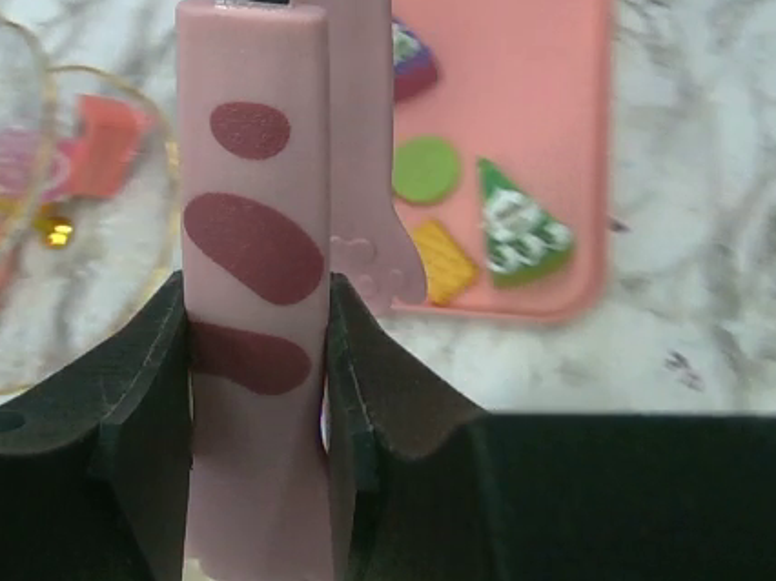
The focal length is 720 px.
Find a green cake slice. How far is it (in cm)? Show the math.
Location: (530, 244)
Endpoints: (483, 224), (553, 217)
Span in the image = √((553 − 483)² + (224 − 217)²) = 70 px
Real span ≈ 3.7 cm
Depth = focal length × real span / span in the image = 720 × 3.7 / 70 = 38.1 cm
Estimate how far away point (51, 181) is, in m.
0.504
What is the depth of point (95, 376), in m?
0.091
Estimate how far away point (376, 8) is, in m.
0.142
